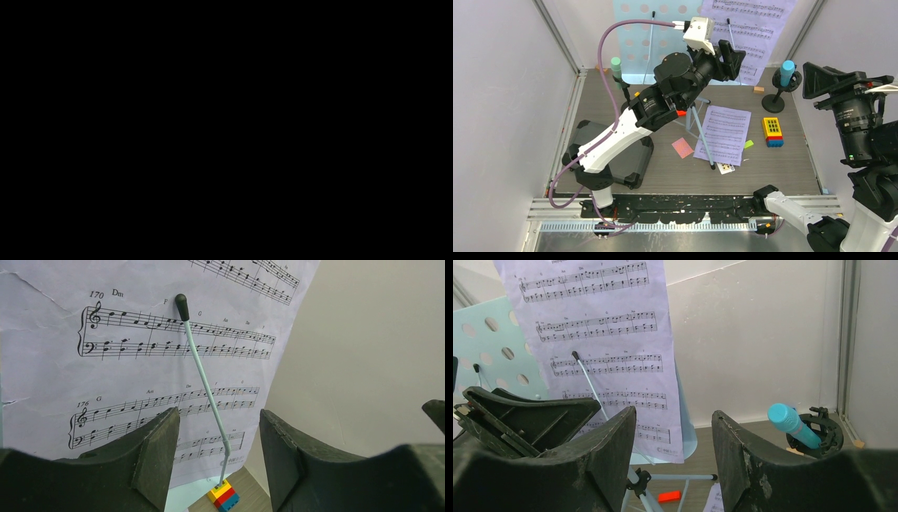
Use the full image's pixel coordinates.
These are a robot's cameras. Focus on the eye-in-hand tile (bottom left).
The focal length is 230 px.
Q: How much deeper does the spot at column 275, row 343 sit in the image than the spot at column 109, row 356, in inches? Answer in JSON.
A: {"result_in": 4.1}
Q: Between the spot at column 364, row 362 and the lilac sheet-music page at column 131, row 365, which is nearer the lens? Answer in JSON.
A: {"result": "lilac sheet-music page at column 131, row 365"}
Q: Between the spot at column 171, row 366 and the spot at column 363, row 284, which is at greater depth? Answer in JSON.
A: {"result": "spot at column 363, row 284"}
